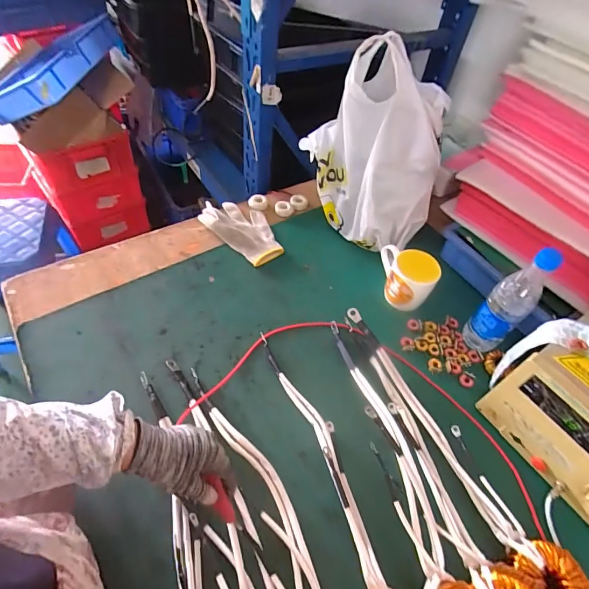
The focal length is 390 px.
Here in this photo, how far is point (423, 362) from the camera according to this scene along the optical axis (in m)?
0.691

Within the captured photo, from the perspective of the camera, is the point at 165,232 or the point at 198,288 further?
the point at 165,232

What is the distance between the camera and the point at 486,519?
0.530m

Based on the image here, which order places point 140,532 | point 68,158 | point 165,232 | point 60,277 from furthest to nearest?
point 68,158 → point 165,232 → point 60,277 → point 140,532

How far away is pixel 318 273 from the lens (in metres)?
0.795

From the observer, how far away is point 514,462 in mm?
601

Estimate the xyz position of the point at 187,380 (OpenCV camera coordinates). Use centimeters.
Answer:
(-17.0, 13.7, 61.8)

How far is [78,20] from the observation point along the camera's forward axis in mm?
1337

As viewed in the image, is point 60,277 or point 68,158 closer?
point 60,277

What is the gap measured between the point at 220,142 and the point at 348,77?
746 millimetres

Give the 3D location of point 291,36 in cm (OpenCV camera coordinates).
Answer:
(-0.6, -54.5, 82.0)

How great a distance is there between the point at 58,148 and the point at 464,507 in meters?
1.394

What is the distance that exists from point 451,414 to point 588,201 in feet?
1.475

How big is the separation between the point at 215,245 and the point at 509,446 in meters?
0.638

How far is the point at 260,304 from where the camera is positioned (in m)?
0.734

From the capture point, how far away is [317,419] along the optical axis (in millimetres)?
587

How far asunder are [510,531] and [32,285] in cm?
84.6

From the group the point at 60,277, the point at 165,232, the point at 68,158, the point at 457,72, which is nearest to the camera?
the point at 60,277

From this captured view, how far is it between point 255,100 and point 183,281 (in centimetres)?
40.4

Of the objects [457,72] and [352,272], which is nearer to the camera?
[352,272]

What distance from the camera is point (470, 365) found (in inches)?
27.22

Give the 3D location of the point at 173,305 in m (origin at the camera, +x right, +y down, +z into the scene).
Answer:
(-0.223, 0.020, 0.714)

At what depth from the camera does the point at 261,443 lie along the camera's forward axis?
1.925 feet
